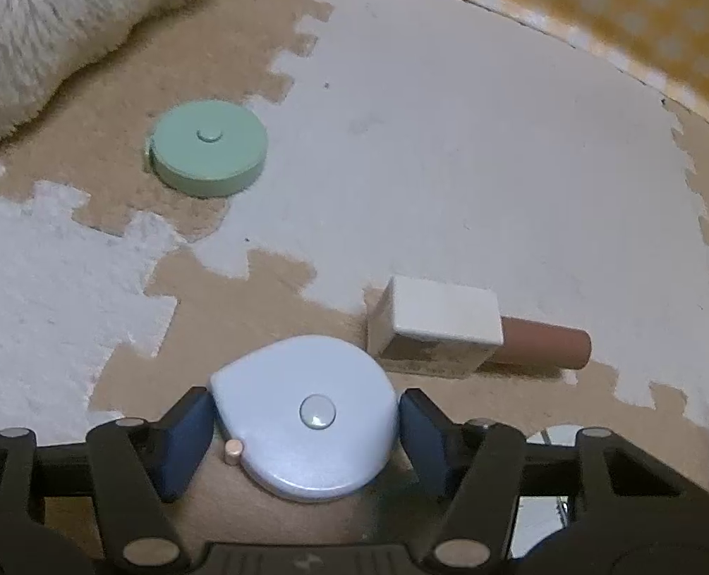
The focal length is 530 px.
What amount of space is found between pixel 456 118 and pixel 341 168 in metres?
0.085

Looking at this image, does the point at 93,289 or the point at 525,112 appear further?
the point at 525,112

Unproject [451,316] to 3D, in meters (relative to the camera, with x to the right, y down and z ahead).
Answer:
(0.031, 0.009, 0.168)

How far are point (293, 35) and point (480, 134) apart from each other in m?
0.122

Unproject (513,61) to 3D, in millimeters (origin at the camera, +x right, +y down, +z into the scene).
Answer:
(111, -153, 325)

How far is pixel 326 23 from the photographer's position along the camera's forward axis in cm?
29.6

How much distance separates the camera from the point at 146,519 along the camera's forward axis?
67mm

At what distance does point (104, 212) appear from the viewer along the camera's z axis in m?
0.190

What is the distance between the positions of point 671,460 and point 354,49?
0.273 meters

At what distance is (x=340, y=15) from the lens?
11.98 inches

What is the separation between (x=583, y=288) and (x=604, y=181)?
88 mm

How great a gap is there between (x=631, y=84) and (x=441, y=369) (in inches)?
12.88

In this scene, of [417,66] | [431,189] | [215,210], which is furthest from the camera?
[417,66]

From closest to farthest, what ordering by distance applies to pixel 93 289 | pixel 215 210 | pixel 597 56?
1. pixel 93 289
2. pixel 215 210
3. pixel 597 56

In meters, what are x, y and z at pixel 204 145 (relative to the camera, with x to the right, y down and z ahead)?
(-0.060, -0.058, 0.203)

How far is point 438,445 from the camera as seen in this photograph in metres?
0.113

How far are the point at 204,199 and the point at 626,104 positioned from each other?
12.49 inches

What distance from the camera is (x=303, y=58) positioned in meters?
0.270

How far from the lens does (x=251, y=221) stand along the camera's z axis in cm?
20.5

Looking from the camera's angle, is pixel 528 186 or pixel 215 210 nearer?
pixel 215 210

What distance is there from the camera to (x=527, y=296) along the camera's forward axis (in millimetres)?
220

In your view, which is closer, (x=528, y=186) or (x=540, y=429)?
(x=540, y=429)

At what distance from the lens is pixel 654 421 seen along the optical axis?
0.667 feet
